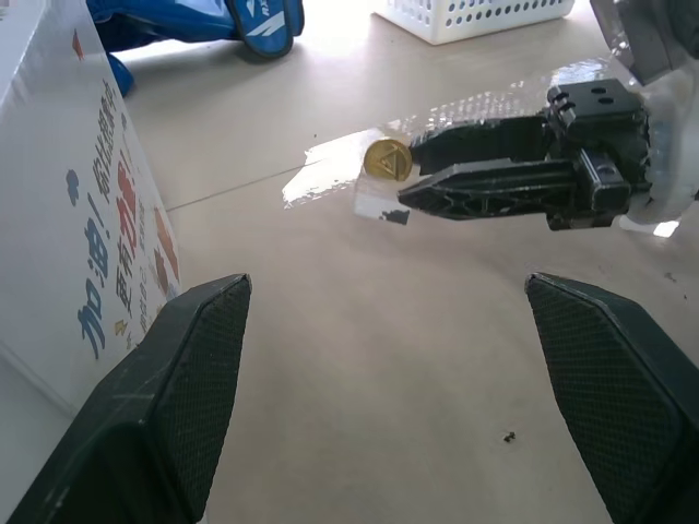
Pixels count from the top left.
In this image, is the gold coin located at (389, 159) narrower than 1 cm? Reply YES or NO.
NO
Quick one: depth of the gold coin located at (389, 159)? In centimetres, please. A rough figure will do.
22 cm
